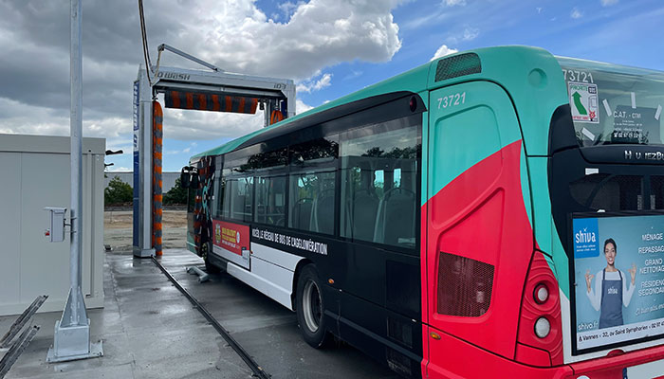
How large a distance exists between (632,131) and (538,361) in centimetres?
177

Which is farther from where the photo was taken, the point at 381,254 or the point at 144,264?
the point at 144,264

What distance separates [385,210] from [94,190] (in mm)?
6010

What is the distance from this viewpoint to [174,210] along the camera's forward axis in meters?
44.6

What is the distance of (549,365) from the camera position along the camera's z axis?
2766 mm

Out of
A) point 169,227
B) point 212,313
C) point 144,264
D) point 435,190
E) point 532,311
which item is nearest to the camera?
point 532,311

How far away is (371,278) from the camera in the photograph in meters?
4.35

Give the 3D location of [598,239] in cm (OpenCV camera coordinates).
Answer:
(172, 32, 299)

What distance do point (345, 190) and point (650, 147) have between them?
8.81ft

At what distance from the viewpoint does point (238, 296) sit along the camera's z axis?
29.2 feet

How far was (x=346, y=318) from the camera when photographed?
4.84m

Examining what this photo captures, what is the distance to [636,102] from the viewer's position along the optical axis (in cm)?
331

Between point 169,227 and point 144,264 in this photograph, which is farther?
point 169,227

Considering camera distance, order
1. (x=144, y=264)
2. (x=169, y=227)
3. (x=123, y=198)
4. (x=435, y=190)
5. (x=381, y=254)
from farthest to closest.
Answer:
(x=123, y=198), (x=169, y=227), (x=144, y=264), (x=381, y=254), (x=435, y=190)

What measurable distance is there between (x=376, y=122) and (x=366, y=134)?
0.20 metres

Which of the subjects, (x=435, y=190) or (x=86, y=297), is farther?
(x=86, y=297)

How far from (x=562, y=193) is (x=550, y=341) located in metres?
0.90

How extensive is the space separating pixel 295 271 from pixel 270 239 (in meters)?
0.97

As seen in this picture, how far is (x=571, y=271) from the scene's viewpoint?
113 inches

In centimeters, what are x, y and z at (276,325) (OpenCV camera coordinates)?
(-82, 202, 686)

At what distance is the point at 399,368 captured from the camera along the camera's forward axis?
12.7ft

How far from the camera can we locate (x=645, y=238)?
321 centimetres

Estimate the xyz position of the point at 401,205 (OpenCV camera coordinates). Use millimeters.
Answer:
(595, 133, 3938)
